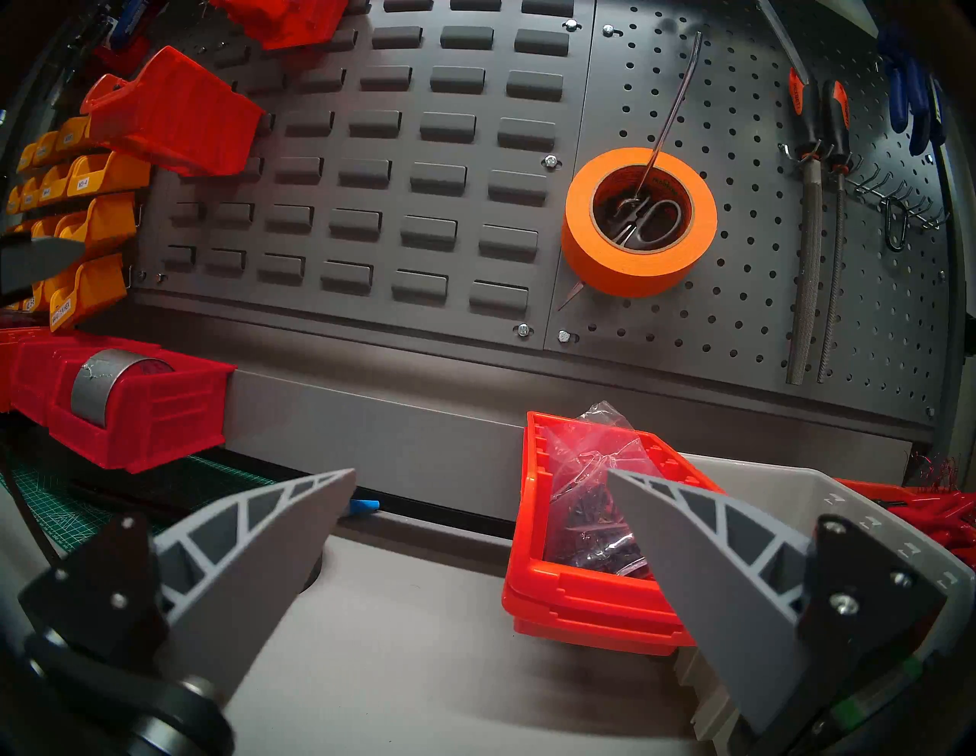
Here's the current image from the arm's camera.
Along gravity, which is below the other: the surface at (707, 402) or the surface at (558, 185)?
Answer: The surface at (707, 402)
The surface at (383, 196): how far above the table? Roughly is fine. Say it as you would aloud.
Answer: Thirty-four centimetres
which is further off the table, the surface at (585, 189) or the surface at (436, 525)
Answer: The surface at (585, 189)
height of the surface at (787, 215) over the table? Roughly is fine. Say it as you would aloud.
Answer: Thirty-eight centimetres
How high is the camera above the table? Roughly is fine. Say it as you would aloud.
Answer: Twenty-two centimetres
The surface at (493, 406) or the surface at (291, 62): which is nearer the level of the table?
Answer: The surface at (493, 406)
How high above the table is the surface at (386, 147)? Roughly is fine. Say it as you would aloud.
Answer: Thirty-nine centimetres
